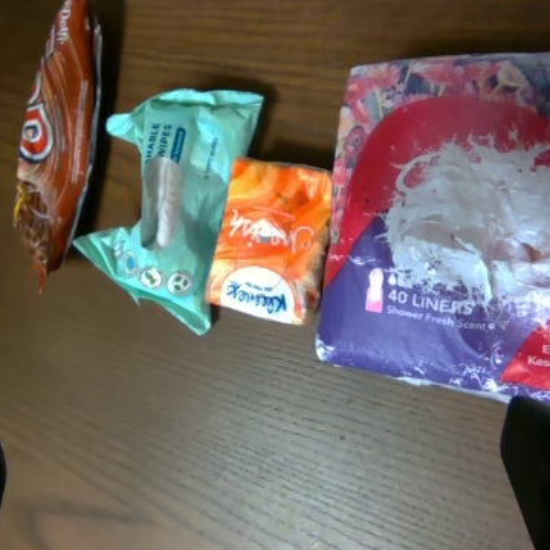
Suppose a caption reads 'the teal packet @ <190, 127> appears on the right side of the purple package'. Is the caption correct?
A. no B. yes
A. no
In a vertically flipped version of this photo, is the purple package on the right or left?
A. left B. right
B. right
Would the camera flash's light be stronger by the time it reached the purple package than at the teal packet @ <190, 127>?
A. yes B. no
A. yes
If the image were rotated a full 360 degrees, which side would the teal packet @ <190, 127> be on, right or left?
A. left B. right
A. left
